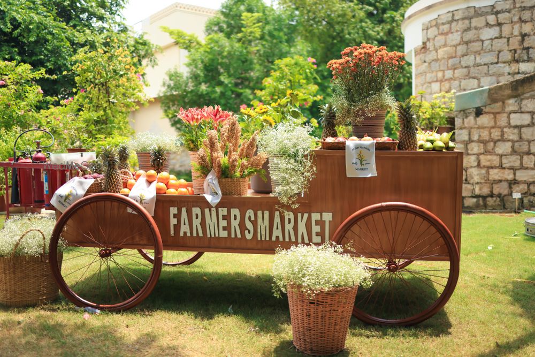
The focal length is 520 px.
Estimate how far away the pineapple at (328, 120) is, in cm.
485.2
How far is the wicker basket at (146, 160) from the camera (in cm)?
549.6
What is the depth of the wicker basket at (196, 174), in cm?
480.1
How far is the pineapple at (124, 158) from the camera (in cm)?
535.9
